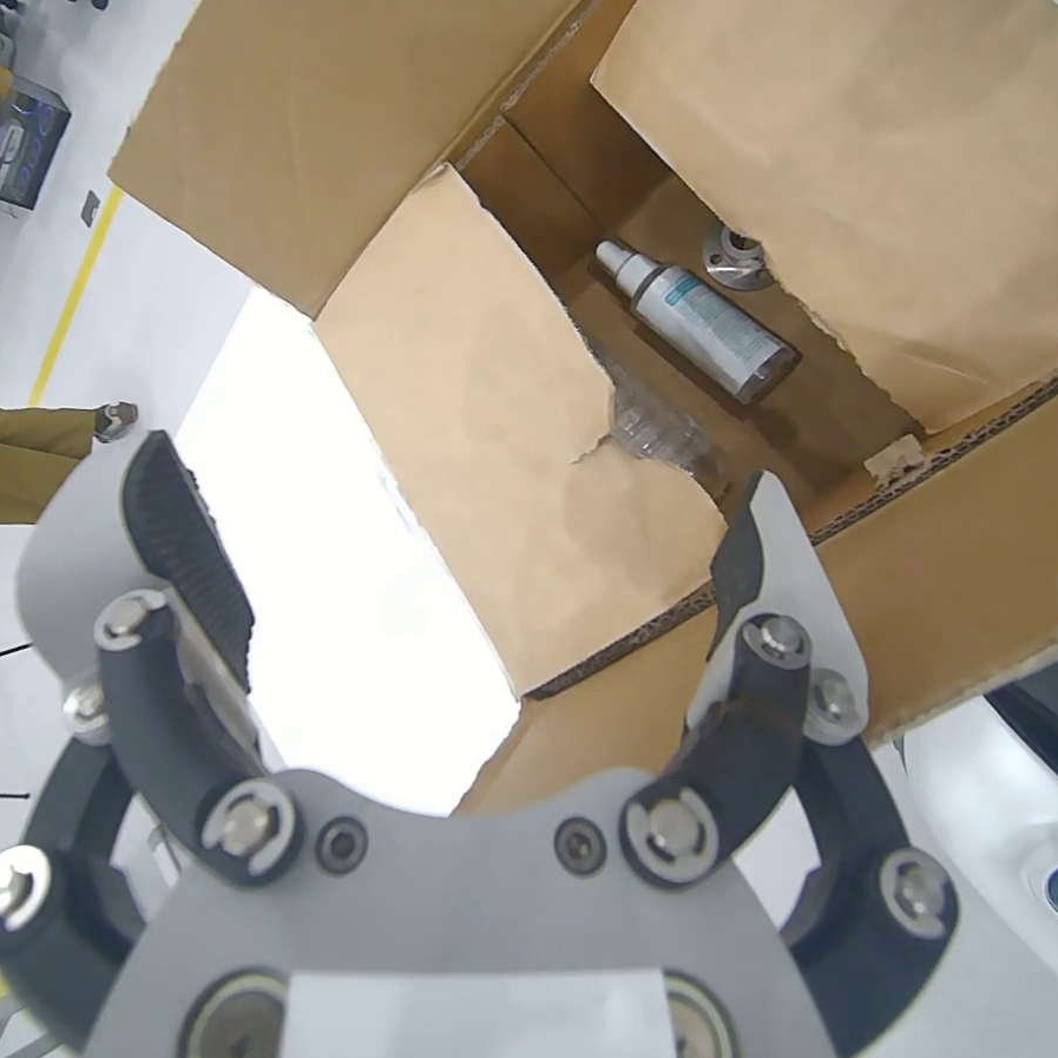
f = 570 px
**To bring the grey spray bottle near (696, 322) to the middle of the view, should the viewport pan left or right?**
right

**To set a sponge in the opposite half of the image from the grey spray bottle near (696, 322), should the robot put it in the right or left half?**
left

